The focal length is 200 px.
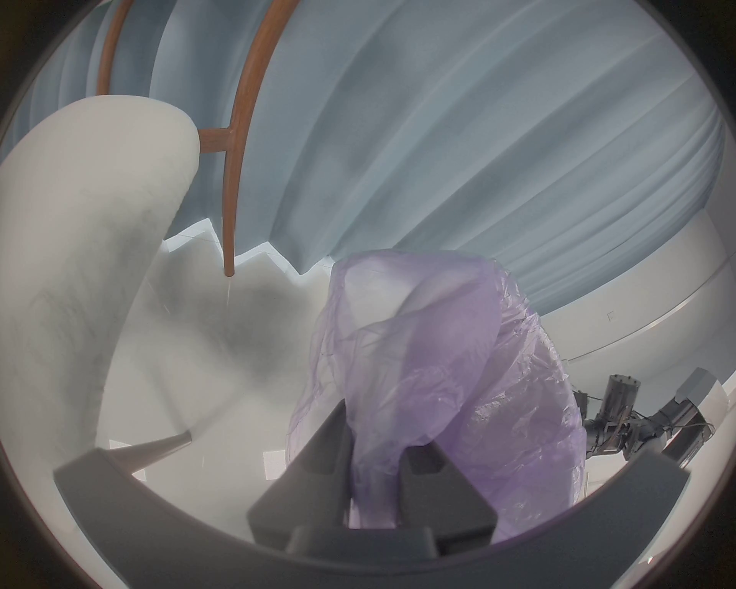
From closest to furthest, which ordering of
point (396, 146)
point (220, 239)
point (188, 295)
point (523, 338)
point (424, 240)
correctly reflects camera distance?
point (523, 338) < point (396, 146) < point (188, 295) < point (220, 239) < point (424, 240)

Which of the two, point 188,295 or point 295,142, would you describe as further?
point 188,295

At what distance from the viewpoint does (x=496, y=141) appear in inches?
10.89

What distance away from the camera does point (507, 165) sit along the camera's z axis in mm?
387

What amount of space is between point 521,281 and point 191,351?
139.8 cm

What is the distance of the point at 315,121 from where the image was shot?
0.295m

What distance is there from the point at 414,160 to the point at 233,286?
0.554m

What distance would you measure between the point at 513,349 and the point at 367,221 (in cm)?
47.3

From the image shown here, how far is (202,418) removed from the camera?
0.308 metres

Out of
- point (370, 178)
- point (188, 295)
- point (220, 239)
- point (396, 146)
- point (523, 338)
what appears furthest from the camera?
point (220, 239)

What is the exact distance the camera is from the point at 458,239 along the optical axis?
1.823 ft

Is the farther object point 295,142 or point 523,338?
point 295,142

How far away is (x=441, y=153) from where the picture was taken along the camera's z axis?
34.3cm

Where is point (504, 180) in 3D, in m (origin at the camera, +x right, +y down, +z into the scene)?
(0.359, -0.301, 0.409)

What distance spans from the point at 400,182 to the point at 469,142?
0.178 metres

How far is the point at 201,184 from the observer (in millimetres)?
346

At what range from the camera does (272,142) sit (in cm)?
27.0

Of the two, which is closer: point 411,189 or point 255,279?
point 411,189

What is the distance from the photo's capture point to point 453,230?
55.3 cm

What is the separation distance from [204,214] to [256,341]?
391 mm

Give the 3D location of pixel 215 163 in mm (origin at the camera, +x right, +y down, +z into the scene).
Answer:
(-343, -296, 322)

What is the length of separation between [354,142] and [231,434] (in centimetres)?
64.6

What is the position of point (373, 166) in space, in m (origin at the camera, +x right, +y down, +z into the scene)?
(0.010, -0.224, 0.308)
